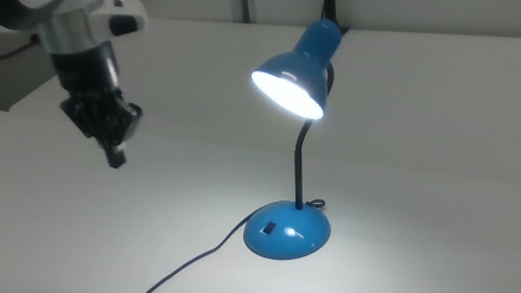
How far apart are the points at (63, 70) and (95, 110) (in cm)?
6.6
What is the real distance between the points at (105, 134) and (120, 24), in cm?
15.5
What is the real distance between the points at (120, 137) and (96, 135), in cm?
4.5
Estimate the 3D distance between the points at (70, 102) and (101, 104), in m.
0.069
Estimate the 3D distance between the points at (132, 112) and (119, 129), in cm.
3.2
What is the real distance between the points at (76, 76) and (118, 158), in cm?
13.6
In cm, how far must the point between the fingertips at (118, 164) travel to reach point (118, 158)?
2.2
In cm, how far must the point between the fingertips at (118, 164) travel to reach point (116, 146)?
3.5
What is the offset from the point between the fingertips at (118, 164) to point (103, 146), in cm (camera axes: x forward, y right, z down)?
-2.4, -1.5, -2.3
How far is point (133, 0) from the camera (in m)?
0.866
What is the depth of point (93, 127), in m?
0.926
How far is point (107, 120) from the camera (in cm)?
91.1
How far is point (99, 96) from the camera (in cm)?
89.2
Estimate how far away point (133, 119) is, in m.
0.895
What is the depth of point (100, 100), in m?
0.894
